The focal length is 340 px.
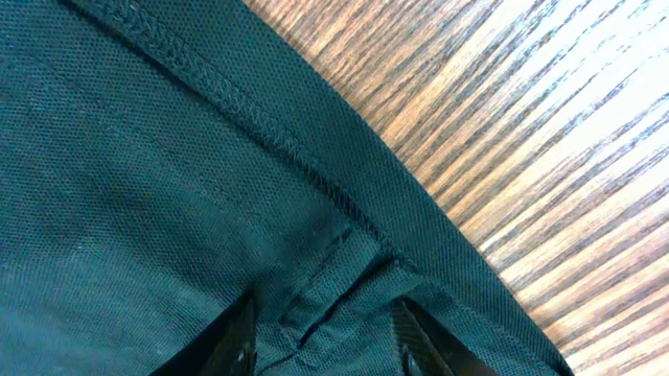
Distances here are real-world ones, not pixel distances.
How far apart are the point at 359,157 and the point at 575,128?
48 millimetres

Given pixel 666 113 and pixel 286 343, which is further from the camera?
pixel 286 343

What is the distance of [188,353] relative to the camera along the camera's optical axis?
0.199 feet

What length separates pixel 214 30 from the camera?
0.070m

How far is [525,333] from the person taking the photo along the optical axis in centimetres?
9.4

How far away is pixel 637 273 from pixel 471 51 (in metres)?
0.074

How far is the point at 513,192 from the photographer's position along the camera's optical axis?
0.268 feet

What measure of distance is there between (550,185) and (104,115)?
0.106 metres

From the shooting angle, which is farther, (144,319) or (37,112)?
(144,319)

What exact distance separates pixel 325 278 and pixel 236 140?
1.69 inches

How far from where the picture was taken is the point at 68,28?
71 mm

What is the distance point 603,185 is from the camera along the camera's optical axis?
0.079 metres

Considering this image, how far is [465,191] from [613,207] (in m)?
0.036

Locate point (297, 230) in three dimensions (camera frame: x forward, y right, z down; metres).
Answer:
(0.087, -0.009, 0.011)

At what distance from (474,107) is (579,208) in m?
0.038

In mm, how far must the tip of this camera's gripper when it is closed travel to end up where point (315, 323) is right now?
8

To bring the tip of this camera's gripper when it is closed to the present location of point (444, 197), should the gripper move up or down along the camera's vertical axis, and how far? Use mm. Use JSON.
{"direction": "up", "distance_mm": 32}

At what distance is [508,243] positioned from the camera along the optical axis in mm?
88

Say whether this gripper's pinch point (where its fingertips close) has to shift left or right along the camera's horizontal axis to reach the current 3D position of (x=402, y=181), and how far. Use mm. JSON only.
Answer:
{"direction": "right", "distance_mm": 17}

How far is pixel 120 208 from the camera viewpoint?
3.47 inches

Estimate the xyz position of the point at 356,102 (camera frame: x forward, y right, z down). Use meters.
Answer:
(0.076, 0.006, -0.019)

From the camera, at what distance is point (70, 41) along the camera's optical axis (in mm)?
72

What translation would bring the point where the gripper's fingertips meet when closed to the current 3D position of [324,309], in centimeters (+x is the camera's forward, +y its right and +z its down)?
(0.2, -0.2, 0.0)

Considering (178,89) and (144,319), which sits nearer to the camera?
(178,89)

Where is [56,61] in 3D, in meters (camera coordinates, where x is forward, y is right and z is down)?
(0.073, -0.060, -0.028)
